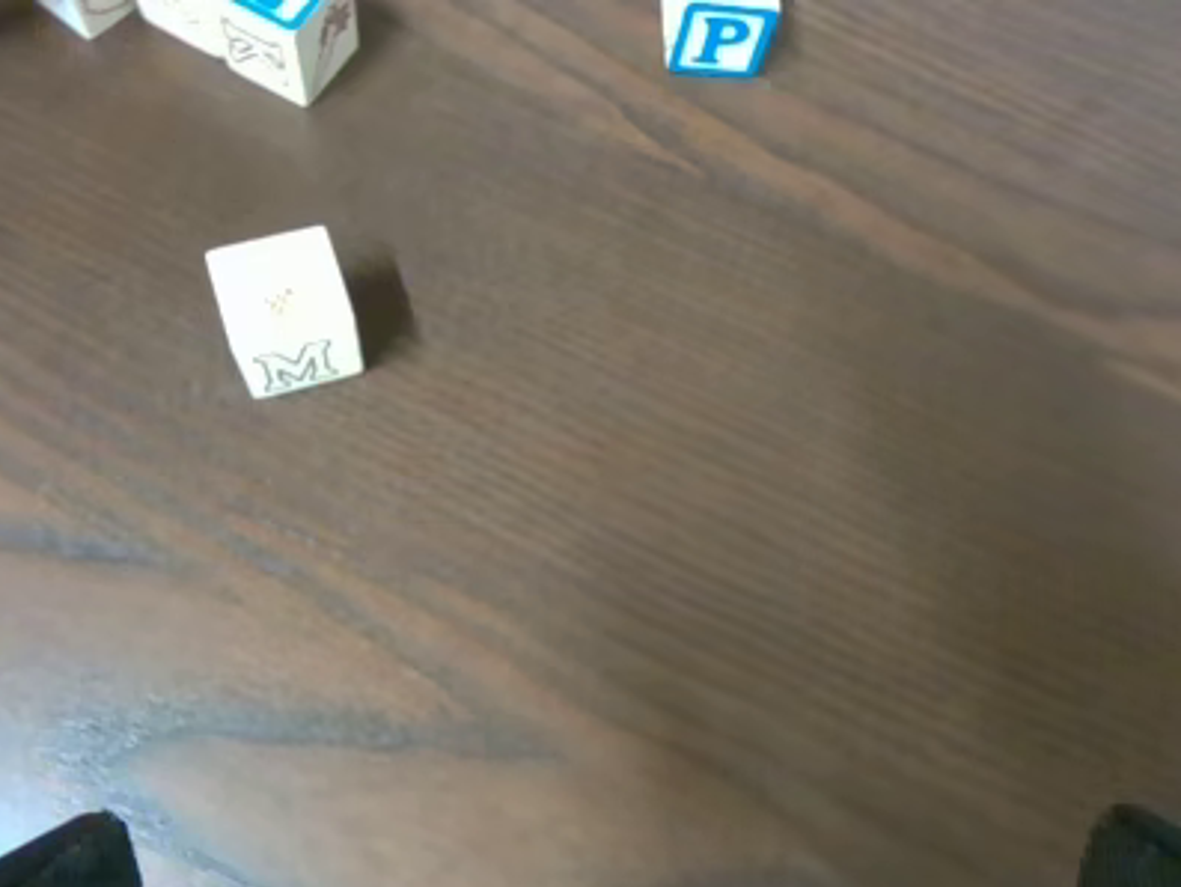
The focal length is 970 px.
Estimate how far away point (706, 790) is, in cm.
24.7
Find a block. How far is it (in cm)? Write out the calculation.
Position in the image: (278, 278)
Edge pixels: (267, 239), (305, 386)
Size in the image = √((305 − 267)² + (386 − 239)²) = 152 px
True size ≈ 3.8 cm
Distance = focal length × true size / size in the image = 970 × 3.8 / 152 = 24.2 cm
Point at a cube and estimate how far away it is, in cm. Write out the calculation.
Position in the image: (310, 46)
Edge pixels: (227, 53), (352, 53)
Size in the image = 352 − 227 = 125 px
True size ≈ 3.6 cm
Distance = focal length × true size / size in the image = 970 × 3.6 / 125 = 27.9 cm
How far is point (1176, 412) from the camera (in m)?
0.302
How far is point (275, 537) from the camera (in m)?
0.249
